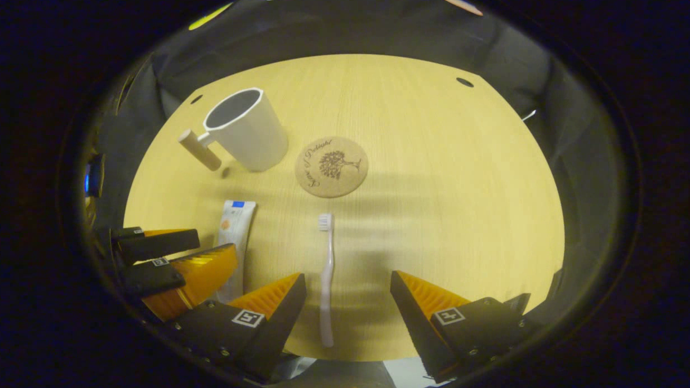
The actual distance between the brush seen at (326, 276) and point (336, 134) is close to 0.230 metres.
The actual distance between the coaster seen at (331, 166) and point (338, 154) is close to 0.026 metres.
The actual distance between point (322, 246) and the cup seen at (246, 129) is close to 0.179 metres.
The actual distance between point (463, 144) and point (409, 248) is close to 0.210 metres.
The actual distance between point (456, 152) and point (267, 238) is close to 0.307 metres.
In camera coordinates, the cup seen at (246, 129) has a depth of 0.173 metres.
